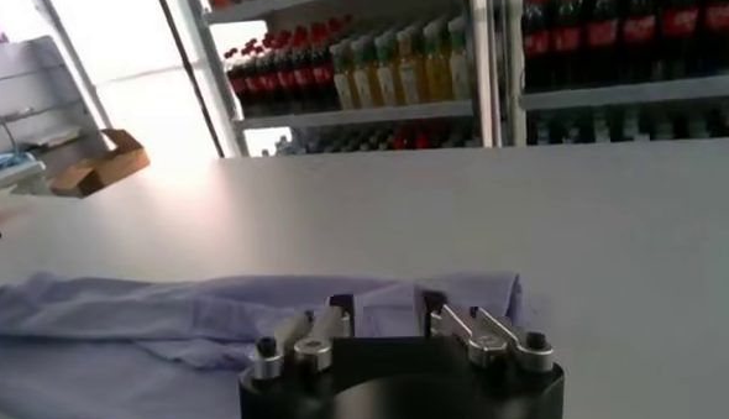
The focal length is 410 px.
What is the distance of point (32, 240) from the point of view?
2.326ft

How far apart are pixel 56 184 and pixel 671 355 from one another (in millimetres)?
3180

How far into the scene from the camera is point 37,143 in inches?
111.70

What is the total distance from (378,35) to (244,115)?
23.03 inches

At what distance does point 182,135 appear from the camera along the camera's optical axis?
106.50 inches

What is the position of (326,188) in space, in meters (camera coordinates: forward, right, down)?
(0.616, -0.056, -0.031)

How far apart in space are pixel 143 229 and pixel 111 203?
20.3cm

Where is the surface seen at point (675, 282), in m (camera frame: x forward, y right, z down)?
(0.311, 0.244, 0.057)

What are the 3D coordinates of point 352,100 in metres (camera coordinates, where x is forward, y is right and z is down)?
(1.263, -0.035, -0.333)

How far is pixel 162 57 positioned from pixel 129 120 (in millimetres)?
694

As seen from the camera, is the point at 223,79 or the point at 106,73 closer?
the point at 223,79

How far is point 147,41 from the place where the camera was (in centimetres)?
242.8

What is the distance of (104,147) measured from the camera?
3.160 m

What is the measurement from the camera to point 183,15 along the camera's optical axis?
7.099 feet

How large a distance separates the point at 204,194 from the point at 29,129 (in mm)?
2925

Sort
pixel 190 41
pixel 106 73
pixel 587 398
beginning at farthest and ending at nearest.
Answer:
pixel 106 73, pixel 190 41, pixel 587 398

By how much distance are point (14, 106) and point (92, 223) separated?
2.824 metres

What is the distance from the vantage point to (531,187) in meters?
0.484

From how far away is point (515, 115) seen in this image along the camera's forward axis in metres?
1.072

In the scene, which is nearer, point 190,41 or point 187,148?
point 190,41

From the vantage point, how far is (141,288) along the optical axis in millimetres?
476

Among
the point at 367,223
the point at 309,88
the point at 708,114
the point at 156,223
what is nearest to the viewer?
the point at 367,223

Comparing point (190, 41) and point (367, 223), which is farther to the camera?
point (190, 41)
